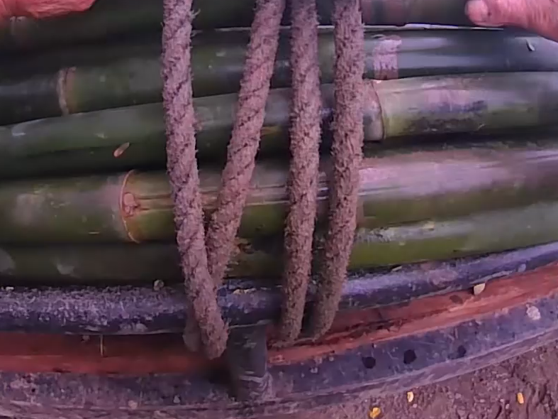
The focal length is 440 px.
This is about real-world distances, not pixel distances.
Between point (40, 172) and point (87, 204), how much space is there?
51 mm

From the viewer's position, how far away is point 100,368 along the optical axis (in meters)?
0.529

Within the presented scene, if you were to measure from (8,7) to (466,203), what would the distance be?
1.144ft

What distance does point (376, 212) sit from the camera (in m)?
0.316

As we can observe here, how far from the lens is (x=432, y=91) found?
29.2 centimetres

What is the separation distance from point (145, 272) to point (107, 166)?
10.4 centimetres

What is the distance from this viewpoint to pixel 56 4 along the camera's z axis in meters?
0.229

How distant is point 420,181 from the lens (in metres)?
0.309

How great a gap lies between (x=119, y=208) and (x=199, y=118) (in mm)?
90

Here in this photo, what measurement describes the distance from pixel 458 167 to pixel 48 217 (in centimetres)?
32.0

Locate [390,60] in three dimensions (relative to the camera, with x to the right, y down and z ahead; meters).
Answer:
(0.088, -0.114, 0.320)

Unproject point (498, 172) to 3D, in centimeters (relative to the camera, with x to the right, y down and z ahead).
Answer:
(17.3, -2.5, 31.3)

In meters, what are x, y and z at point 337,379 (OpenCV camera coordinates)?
(0.081, 0.234, 0.566)

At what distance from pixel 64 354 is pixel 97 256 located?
0.851 ft

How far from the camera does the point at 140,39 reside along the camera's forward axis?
32.2 centimetres

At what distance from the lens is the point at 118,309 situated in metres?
0.359

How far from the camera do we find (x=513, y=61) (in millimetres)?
322

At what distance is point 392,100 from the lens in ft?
0.961
